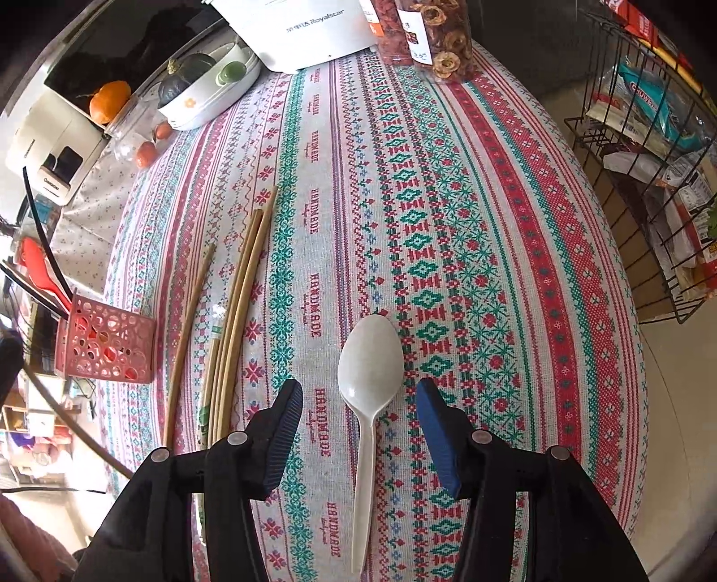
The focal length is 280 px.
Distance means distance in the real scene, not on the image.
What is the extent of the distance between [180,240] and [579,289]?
1.081ft

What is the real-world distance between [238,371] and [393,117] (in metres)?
0.23

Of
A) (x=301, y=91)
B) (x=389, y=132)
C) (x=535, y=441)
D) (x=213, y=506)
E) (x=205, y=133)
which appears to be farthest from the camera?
(x=205, y=133)

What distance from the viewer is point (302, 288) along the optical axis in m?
0.17

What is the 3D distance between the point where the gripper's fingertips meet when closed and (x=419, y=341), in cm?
4.0

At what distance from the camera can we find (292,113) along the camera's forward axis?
0.22m

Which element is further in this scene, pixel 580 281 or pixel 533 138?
pixel 533 138

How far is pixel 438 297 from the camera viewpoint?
0.14 meters

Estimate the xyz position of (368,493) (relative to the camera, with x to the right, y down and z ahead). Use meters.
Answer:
(0.004, 0.097, 0.128)

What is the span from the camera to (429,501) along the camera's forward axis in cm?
11.7

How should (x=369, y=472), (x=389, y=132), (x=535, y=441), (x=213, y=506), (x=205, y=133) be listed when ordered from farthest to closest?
(x=205, y=133), (x=389, y=132), (x=369, y=472), (x=535, y=441), (x=213, y=506)

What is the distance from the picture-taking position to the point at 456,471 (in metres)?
0.07

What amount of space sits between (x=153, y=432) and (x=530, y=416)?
308 mm

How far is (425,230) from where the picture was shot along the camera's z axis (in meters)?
0.15

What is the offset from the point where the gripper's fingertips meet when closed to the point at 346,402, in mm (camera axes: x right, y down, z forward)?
(-9, 12, 17)

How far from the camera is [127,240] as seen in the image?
0.926ft

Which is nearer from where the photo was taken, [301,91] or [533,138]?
[533,138]

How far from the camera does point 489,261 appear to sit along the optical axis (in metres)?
0.14

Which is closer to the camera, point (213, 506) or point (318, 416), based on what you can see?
point (213, 506)

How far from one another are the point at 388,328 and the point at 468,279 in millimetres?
51

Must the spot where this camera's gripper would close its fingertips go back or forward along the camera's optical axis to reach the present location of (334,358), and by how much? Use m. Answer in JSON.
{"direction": "forward", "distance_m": 0.027}

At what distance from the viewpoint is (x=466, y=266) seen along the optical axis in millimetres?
143

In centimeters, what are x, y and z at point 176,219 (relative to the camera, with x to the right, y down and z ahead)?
(-20.6, -10.7, 24.6)

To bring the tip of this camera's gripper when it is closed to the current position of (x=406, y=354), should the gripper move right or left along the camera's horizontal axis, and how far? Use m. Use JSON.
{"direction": "right", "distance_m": 0.023}

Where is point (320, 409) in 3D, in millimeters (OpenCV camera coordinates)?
(-23, 54, 151)

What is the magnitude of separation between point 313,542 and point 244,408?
0.332 ft

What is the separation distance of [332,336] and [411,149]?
0.14 metres
